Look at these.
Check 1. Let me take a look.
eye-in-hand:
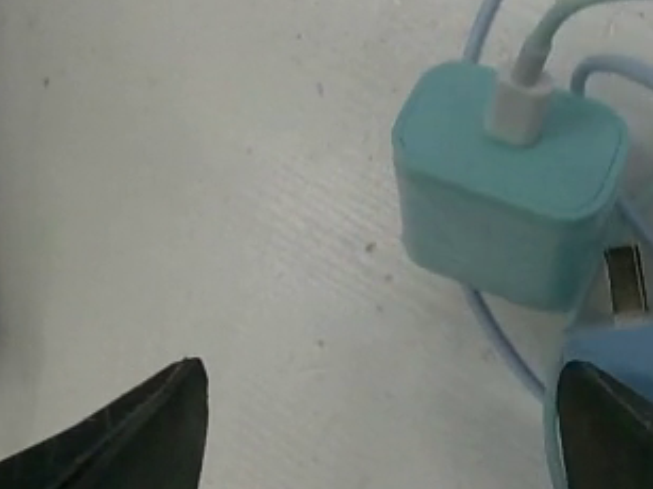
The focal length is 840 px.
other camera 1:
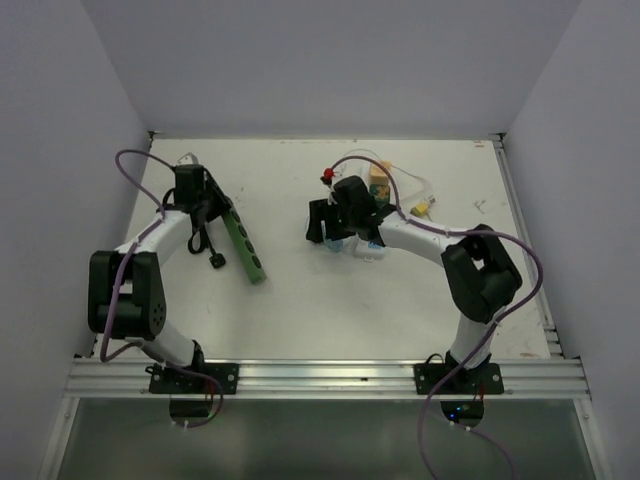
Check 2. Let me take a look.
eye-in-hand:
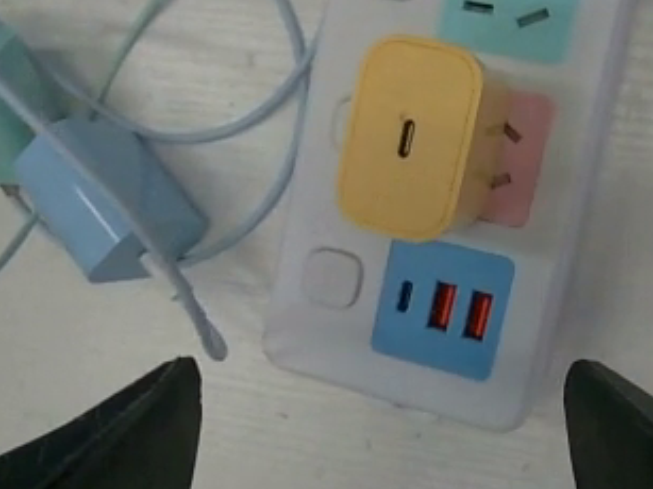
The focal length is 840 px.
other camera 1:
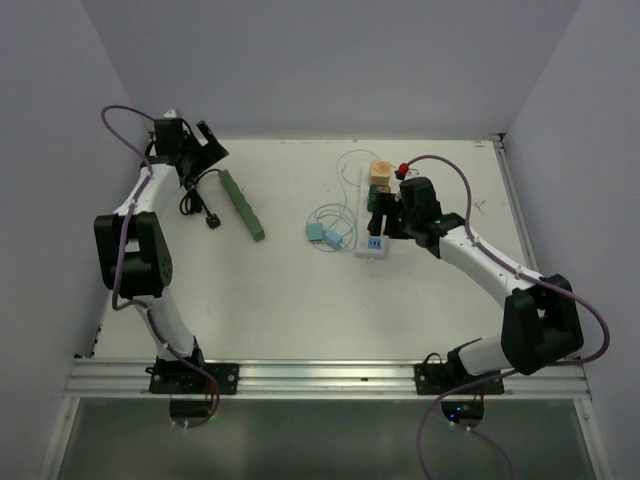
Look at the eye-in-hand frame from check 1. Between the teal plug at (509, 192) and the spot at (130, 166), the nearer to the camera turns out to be the teal plug at (509, 192).
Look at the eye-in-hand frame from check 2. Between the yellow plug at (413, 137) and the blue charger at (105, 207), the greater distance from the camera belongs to the blue charger.
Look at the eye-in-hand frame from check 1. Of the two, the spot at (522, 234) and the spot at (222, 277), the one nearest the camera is the spot at (522, 234).
